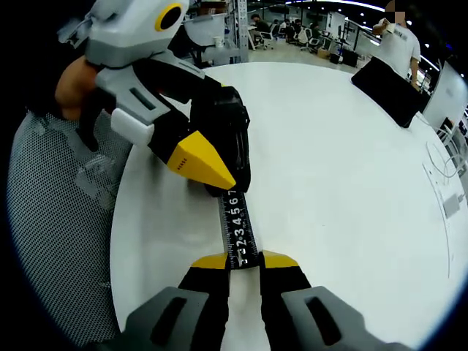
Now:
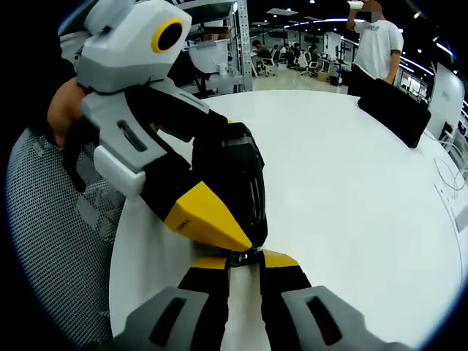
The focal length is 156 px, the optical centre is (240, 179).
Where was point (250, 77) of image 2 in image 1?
[246, 50]
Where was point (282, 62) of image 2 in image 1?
[282, 36]
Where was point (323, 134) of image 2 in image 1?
[314, 104]
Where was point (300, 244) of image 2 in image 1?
[286, 198]
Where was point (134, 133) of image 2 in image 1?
[144, 96]
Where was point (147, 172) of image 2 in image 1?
[155, 125]
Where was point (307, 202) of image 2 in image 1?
[293, 162]
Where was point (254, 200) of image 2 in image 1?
[238, 149]
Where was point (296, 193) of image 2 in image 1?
[284, 153]
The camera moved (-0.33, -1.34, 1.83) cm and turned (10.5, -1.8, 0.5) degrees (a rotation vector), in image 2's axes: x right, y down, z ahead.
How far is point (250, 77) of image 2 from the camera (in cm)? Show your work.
In image 1: (246, 50)
Lens distortion: too large to triangulate
Estimated depth ≈ 76.6 cm
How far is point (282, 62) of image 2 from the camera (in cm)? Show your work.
In image 1: (282, 36)
Lens distortion: too large to triangulate
Estimated depth ≈ 357.4 cm
